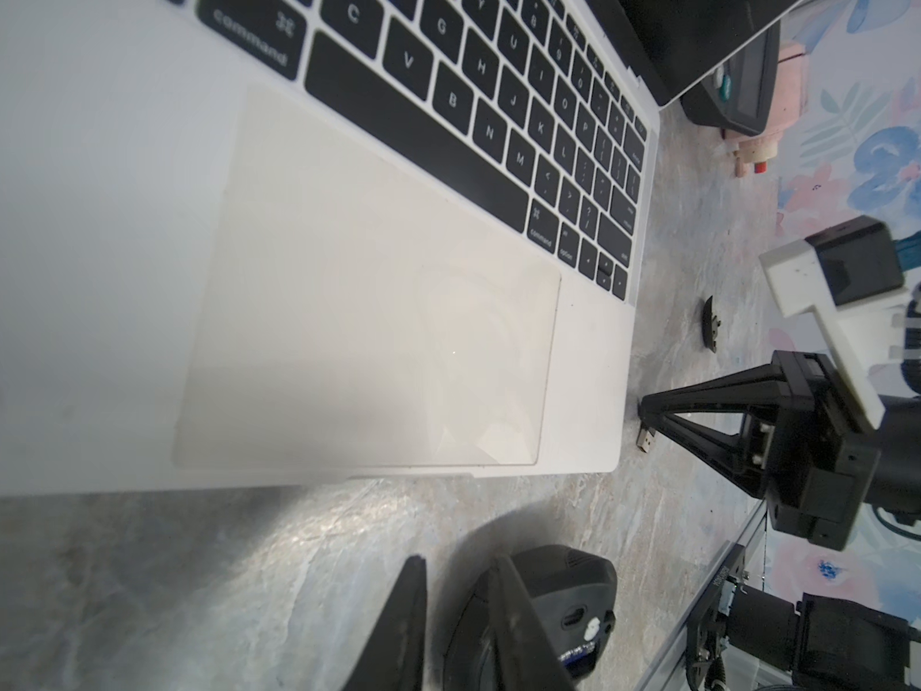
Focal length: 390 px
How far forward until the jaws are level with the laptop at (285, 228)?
40 millimeters or so.

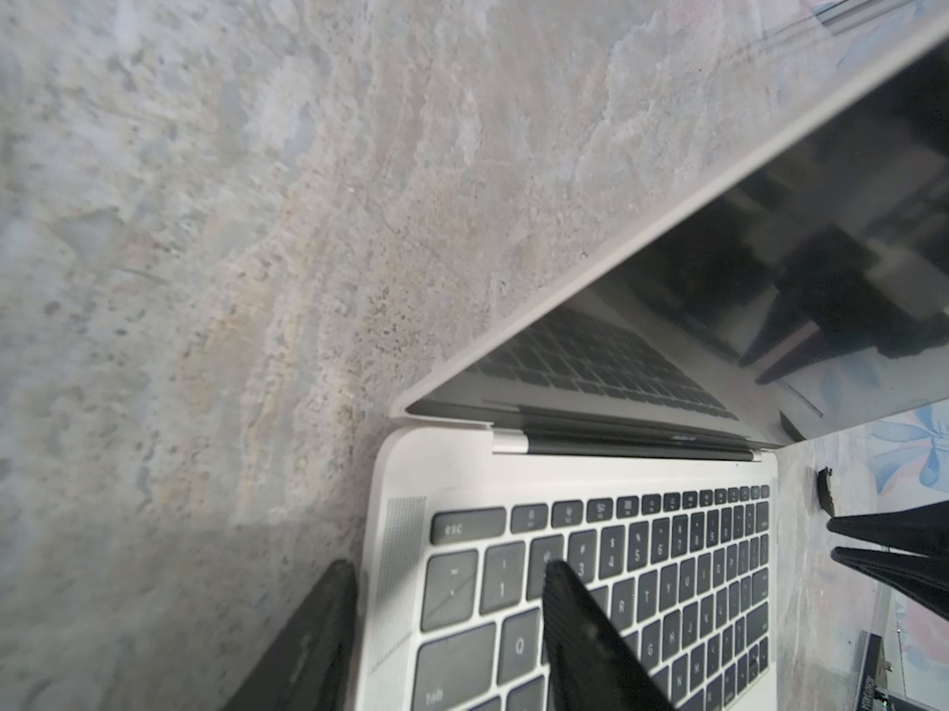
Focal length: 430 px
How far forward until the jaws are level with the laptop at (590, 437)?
55 millimeters or so.

